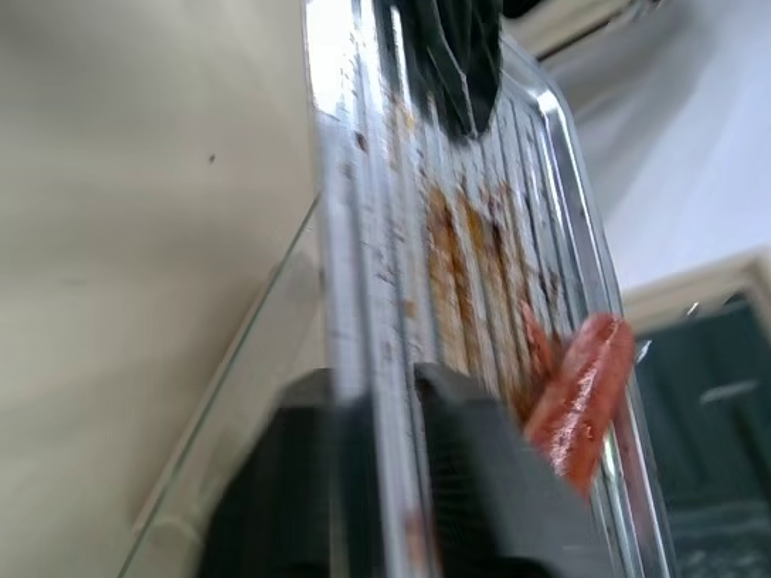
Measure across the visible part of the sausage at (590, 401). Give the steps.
Physical span ≈ 1.9 cm
Endpoints: (548, 386), (617, 411)
Span in the image = sqrt((617 - 548)^2 + (411 - 386)^2) = 73 px
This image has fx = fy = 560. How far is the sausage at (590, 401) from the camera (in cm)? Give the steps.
Depth = focal length * physical span / span in the image = 560 * 1.9 / 73 = 14.6 cm
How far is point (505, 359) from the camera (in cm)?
14.9
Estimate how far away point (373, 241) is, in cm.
10.6
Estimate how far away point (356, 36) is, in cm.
12.5
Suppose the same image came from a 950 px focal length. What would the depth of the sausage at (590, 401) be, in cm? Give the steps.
Depth = focal length * physical span / span in the image = 950 * 1.9 / 73 = 24.7 cm
